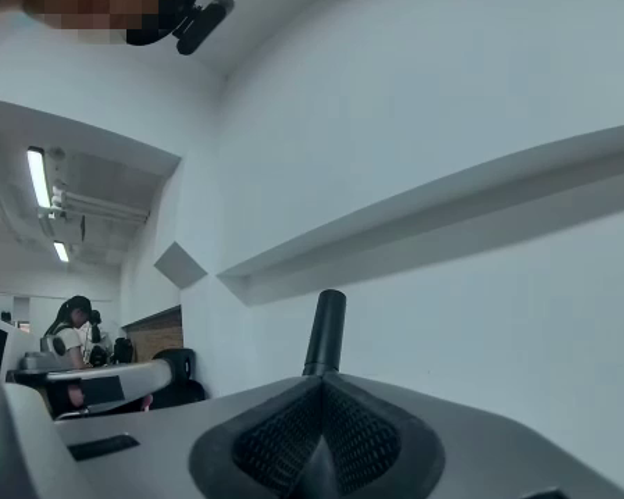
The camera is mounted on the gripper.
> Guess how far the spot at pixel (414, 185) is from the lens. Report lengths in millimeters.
438
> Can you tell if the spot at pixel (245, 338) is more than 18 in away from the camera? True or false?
True
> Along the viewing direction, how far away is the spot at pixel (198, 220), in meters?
0.943
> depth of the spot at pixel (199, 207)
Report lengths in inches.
38.1
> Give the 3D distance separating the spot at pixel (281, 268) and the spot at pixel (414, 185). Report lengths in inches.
24.1
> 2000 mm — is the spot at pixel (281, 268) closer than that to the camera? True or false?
True
